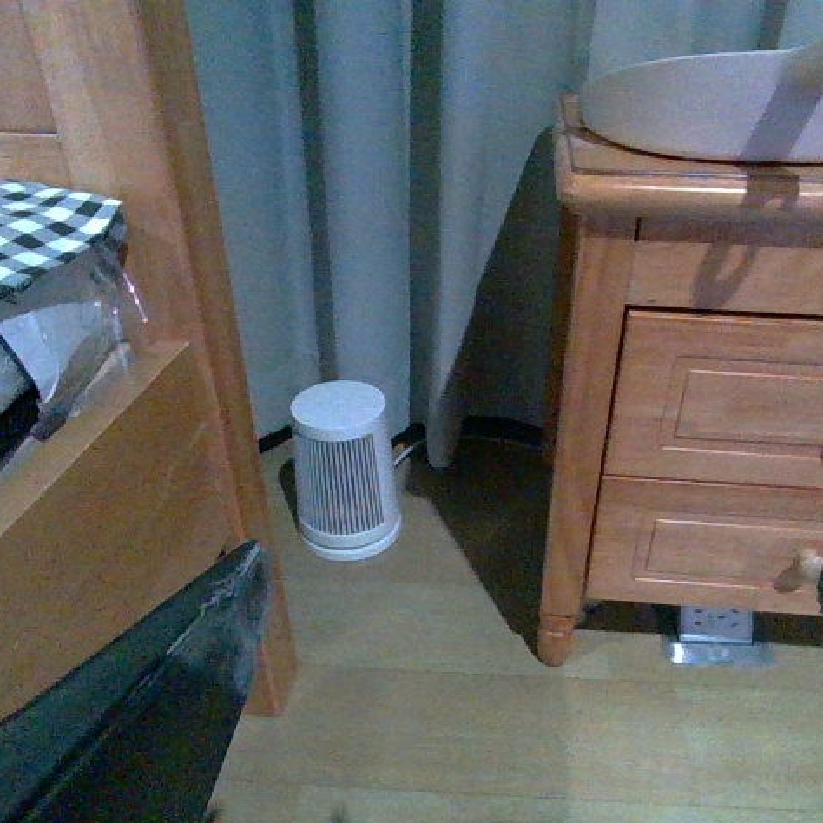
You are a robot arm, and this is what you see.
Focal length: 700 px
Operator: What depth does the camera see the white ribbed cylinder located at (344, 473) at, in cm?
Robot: ~81.4 cm
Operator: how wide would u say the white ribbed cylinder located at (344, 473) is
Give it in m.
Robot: ~0.123 m
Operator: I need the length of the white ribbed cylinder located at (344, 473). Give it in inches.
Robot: ~8.8 in
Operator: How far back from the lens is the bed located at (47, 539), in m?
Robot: ~0.306 m
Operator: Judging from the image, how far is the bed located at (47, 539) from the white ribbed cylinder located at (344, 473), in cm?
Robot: ~50.9 cm
